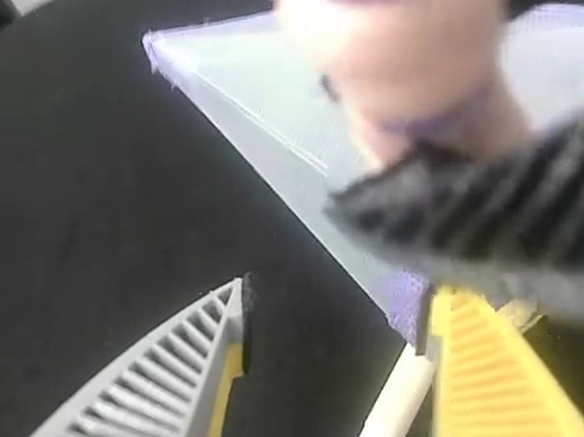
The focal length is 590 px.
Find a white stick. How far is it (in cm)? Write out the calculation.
Position in the image: (389, 420)
Endpoints: (371, 409), (409, 429)
Span in the image = sqrt((409 - 371)^2 + (429 - 409)^2) = 43 px
Actual span: about 1.3 cm
Distance = focal length * actual span / span in the image = 590 * 1.3 / 43 = 17.8 cm
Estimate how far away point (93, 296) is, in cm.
26.3
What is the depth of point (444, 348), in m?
0.103
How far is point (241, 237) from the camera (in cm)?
26.2
